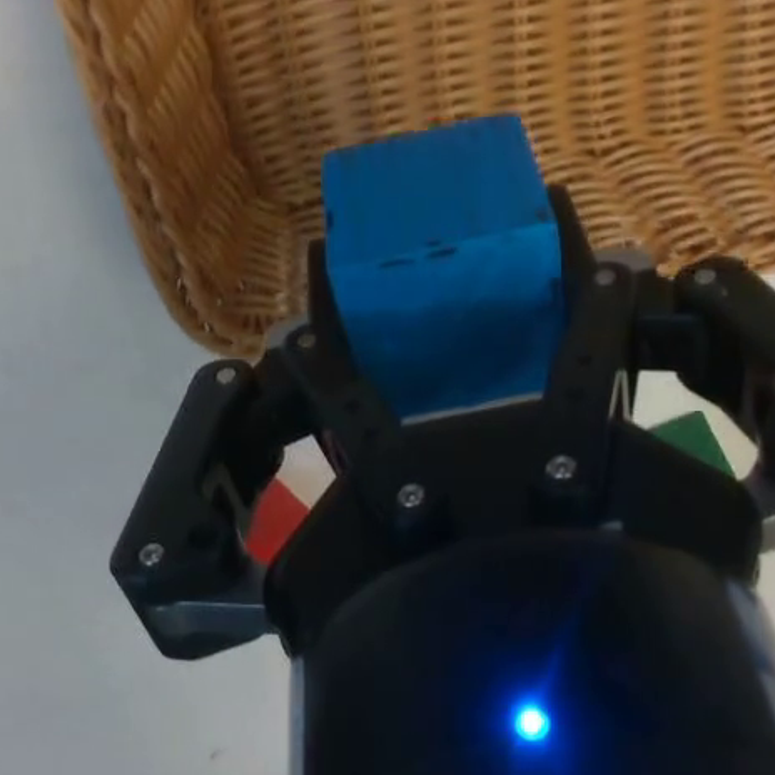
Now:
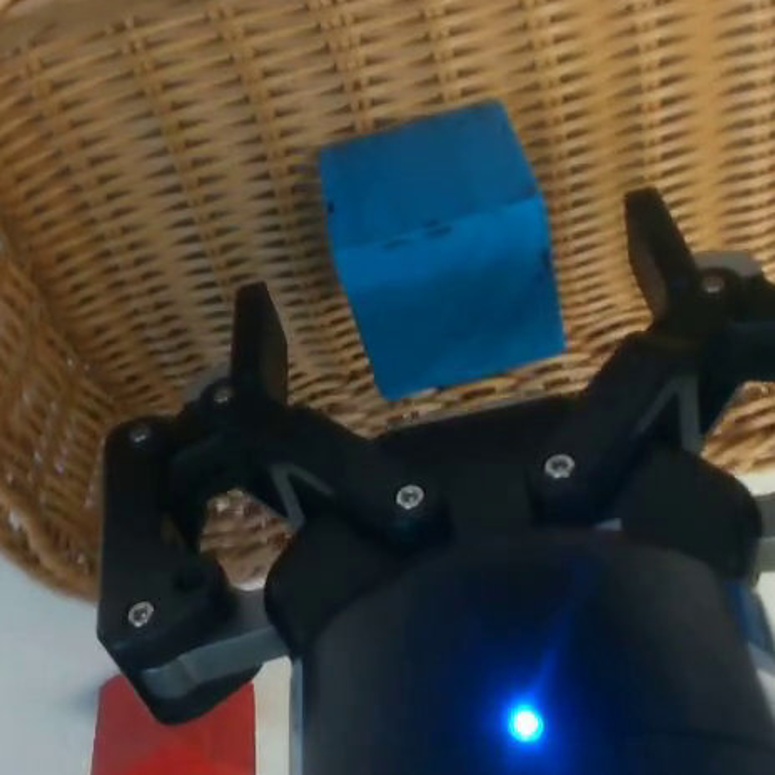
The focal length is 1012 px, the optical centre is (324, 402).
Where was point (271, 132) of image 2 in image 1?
out of view
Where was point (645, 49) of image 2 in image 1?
out of view
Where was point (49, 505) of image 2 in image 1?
[199, 250]
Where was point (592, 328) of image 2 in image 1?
[689, 144]
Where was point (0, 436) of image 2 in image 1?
[173, 171]
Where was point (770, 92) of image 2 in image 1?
out of view
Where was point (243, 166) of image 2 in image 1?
out of view
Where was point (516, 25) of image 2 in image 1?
out of view
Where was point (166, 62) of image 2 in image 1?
out of view
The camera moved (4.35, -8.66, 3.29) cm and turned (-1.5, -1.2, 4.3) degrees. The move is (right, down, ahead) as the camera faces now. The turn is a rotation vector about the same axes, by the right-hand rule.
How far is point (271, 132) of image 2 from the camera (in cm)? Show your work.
Same point in image 1: out of view, so can't triangulate
Depth by eye ≈ 27.2 cm
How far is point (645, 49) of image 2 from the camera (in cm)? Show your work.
Same point in image 1: out of view, so can't triangulate
Depth by eye ≈ 26.5 cm
